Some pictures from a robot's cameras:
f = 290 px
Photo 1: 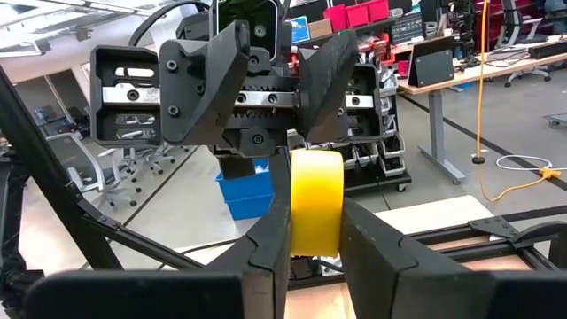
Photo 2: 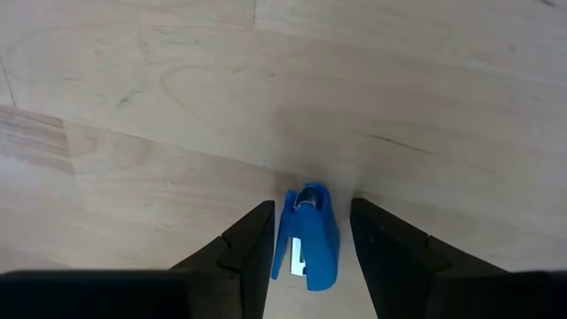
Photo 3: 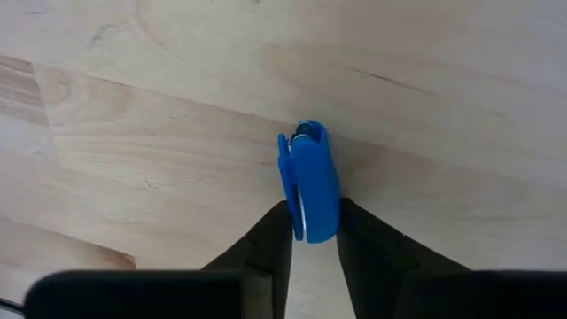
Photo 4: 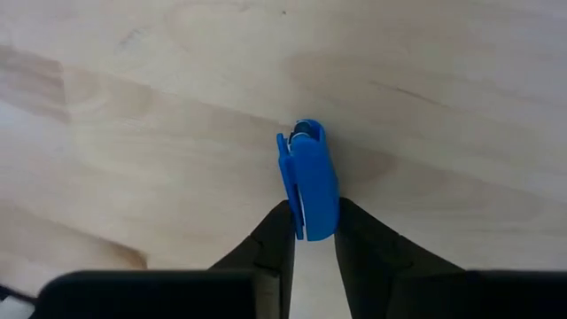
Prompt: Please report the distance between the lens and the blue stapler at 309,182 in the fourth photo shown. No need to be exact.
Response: 0.1 m

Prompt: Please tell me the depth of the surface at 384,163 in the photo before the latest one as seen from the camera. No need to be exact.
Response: 0.1 m

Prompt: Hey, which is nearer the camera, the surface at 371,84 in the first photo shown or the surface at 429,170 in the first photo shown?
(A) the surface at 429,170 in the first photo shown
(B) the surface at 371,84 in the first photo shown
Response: (B)

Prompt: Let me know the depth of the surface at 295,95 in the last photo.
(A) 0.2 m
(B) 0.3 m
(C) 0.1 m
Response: (C)

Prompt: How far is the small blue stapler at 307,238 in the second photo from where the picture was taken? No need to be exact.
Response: 0.1 m

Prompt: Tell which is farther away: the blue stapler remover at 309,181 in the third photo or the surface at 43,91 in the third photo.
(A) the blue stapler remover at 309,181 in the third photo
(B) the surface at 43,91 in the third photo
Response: (B)

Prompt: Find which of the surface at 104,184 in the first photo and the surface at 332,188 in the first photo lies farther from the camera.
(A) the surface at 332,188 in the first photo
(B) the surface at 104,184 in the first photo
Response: (B)

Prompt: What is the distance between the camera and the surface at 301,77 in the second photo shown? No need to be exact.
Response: 0.1 m

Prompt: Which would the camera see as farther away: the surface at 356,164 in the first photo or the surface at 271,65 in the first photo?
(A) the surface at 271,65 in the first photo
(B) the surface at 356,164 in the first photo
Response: (B)

